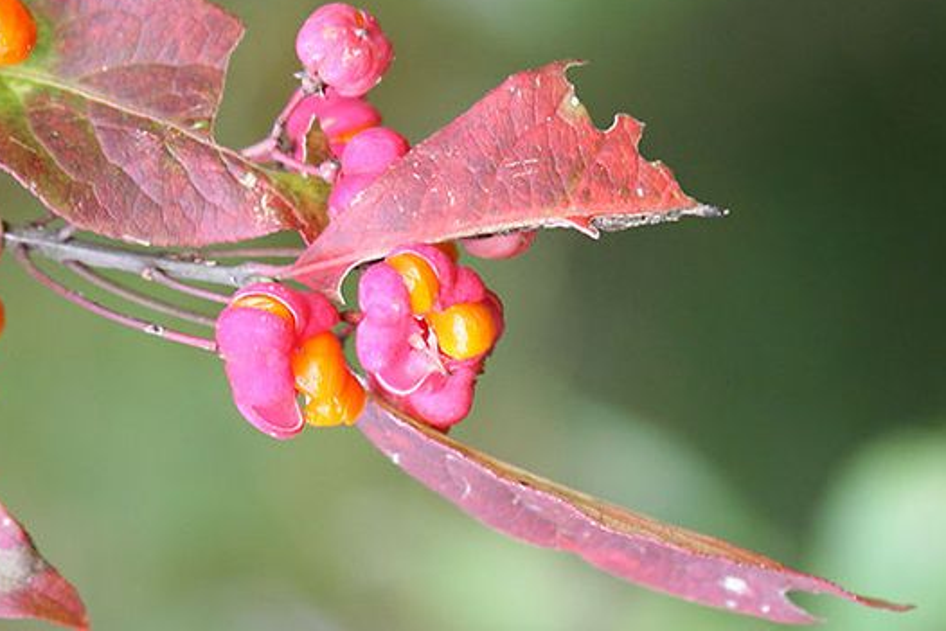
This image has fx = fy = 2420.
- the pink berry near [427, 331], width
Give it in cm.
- 1.3cm.
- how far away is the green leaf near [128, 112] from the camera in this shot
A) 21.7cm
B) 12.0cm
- A) 21.7cm
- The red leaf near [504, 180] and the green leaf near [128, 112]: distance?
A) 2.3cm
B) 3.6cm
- B) 3.6cm
